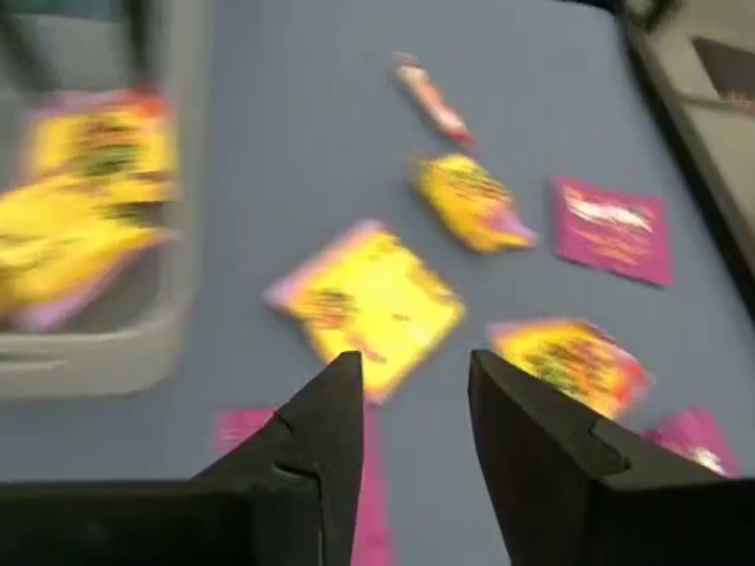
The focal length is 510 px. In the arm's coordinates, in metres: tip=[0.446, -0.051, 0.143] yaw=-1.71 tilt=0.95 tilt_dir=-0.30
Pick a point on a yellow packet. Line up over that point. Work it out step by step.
Yellow packet: at (365, 307)
Where the gripper would land: (321, 497)
Gap right in the picture: about 0.016 m
Gap up in the picture: about 0.092 m
Picture right, in the arm's axes = (cos(yaw), sin(yaw)) = (cos(-1.71), sin(-1.71)) = (-0.139, -0.990)
Picture up, in the arm's axes = (-sin(yaw), cos(yaw)) = (0.990, -0.139)
Move = gap right * picture right + gap up * picture up = 0.016 * (-0.139, -0.990) + 0.092 * (0.990, -0.139) = (0.089, -0.029) m
Goal = tip + move = (0.446, -0.051) + (0.089, -0.029) = (0.535, -0.080) m
Length of the move = sqrt(0.089^2 + (-0.029)^2) = 0.094 m
Lined up before the move (within 0.02 m)? 0.094 >= 0.02, so no
